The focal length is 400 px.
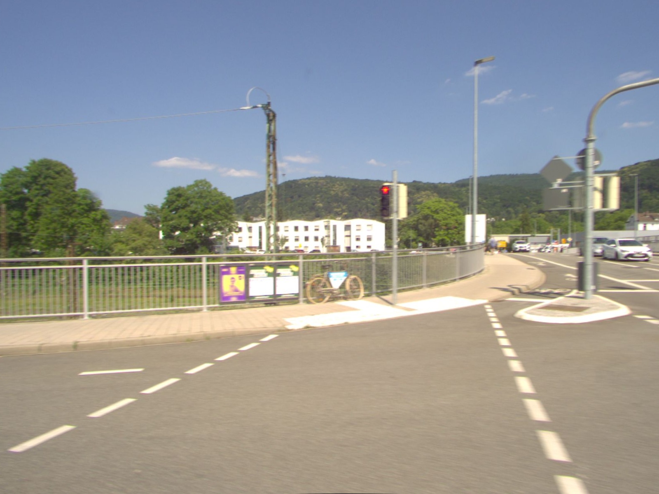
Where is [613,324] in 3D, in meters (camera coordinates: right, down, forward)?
(5.49, 1.44, 7.57)

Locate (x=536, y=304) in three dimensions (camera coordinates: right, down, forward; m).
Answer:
(5.57, 1.47, 10.62)

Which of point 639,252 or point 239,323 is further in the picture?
point 639,252

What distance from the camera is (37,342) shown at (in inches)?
269

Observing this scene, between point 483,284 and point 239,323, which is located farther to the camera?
point 483,284

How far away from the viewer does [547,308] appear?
9071 millimetres

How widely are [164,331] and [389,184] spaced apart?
627 cm

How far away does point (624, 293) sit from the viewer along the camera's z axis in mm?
12237

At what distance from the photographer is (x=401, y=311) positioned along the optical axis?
976cm

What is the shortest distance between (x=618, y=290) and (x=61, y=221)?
93.2 m

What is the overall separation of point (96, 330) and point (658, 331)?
400 inches

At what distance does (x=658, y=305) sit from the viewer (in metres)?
9.84

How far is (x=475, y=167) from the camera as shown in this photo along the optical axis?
17.8 m

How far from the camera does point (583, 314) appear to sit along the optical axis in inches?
320

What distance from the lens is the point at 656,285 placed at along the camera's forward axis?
13863 millimetres

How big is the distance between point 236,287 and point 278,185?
10736mm

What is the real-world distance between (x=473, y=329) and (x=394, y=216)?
3.87m

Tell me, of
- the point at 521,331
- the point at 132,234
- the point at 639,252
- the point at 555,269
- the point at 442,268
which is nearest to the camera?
the point at 521,331

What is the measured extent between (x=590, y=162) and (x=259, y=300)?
910 cm

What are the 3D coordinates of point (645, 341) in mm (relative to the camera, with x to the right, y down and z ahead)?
(4997, 1432, 6180)

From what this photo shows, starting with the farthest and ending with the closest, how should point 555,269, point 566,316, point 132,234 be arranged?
point 132,234
point 555,269
point 566,316

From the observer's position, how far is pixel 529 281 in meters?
15.1

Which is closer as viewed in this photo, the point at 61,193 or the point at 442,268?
the point at 442,268
